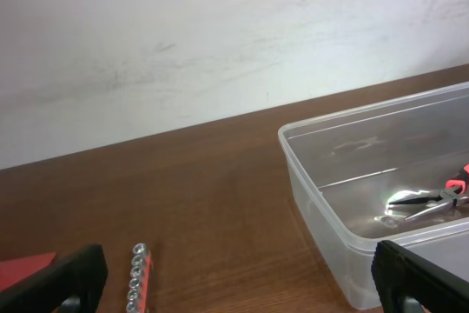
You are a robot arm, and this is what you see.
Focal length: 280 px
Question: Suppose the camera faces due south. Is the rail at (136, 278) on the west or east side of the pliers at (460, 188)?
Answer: east

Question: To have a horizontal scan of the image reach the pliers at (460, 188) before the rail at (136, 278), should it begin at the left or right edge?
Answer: right

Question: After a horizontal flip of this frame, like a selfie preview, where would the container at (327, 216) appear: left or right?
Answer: left

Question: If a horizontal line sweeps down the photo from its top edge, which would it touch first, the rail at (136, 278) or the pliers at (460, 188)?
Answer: the pliers

